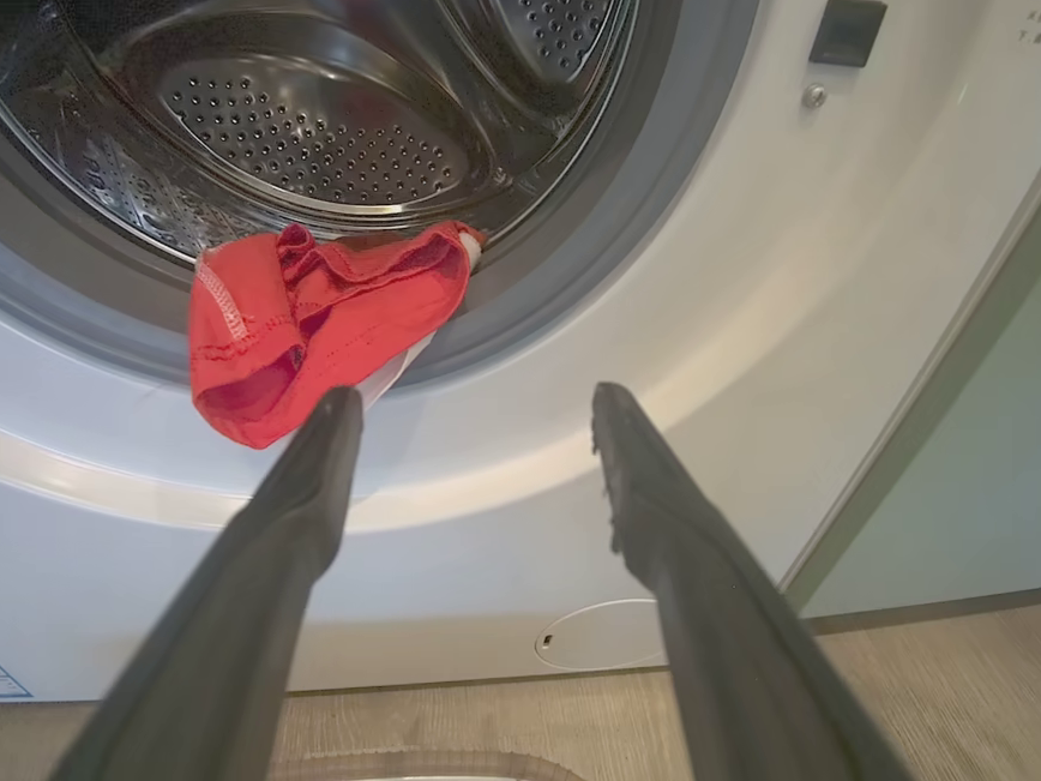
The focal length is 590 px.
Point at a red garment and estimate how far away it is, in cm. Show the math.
Location: (293, 314)
Opposite edges: (190, 339), (434, 333)
Size in pixels = √((434 − 190)² + (339 − 333)²) = 244 px
True size ≈ 9.6 cm
Depth = focal length × true size ÷ size in pixels = 590 × 9.6 ÷ 244 = 23.2 cm
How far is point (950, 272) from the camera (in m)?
0.252
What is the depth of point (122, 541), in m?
0.306
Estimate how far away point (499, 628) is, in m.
0.398
